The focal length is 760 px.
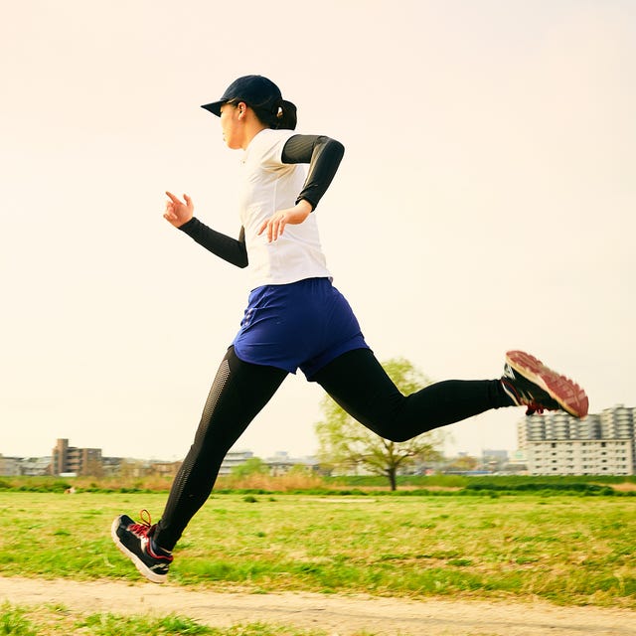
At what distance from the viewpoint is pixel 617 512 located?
12.9 m

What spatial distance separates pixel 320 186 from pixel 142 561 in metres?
2.14

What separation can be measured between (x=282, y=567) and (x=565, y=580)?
226cm

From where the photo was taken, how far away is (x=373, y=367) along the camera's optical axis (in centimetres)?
392

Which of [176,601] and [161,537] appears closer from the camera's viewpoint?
[161,537]

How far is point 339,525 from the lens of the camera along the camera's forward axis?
10.4 m

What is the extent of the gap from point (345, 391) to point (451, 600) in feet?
7.04

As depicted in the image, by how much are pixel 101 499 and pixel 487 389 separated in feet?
76.3

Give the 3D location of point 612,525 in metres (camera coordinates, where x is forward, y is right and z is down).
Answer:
(9.09, 3.53, 2.48)

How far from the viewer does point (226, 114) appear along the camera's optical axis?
398cm

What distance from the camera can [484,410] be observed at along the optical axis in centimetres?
381

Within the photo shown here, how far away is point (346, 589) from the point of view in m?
5.52

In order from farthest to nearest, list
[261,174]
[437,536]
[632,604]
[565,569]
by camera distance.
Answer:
[437,536] > [565,569] > [632,604] > [261,174]

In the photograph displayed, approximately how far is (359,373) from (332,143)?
3.82 ft

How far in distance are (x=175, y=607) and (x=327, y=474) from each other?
3933 centimetres

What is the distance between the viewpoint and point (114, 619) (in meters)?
4.20

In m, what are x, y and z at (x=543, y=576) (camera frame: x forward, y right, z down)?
(5.84, 1.73, 1.99)

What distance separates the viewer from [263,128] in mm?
3971

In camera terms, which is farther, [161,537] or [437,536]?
[437,536]

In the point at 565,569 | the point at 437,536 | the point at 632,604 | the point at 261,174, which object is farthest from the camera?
the point at 437,536

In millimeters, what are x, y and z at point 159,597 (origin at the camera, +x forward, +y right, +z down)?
(5168, -1080, 1907)

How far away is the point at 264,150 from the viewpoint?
3.71 meters
